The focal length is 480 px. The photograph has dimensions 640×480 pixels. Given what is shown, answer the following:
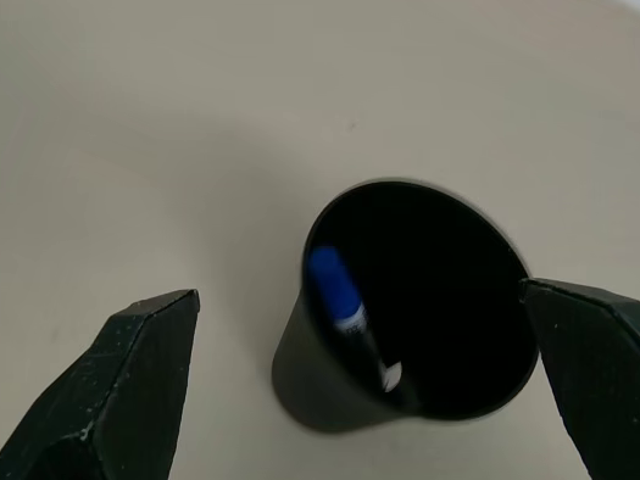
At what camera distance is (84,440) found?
0.06 m

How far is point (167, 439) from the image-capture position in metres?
0.08

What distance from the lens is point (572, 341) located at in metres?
0.09

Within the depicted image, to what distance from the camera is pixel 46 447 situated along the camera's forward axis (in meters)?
0.06

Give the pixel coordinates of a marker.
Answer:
[338, 301]

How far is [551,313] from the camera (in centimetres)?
9.2

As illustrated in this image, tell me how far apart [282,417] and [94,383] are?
198mm

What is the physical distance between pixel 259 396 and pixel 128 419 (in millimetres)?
192

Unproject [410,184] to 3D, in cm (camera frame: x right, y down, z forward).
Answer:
(3.4, -2.1, 18.3)

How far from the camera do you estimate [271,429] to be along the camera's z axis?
0.798 feet

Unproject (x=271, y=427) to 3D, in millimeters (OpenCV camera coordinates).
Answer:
(-25, 96, 244)

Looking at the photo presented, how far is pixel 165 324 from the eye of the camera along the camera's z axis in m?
0.08

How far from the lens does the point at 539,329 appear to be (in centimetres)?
9.7
